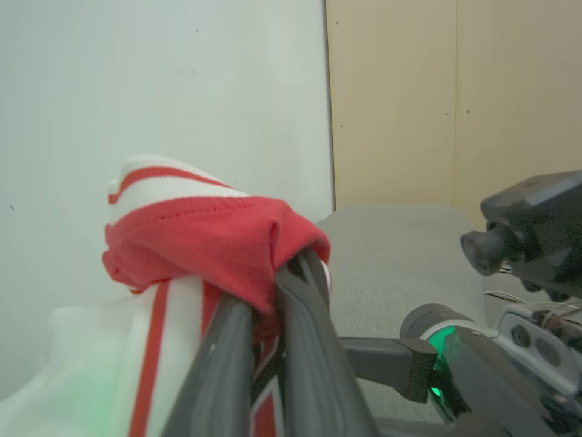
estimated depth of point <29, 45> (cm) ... 38.5
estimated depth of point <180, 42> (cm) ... 65.2
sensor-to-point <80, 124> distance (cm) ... 46.7
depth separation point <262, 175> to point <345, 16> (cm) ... 15.4
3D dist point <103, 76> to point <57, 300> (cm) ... 39.7
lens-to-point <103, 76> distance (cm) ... 49.8
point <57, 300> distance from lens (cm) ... 44.8
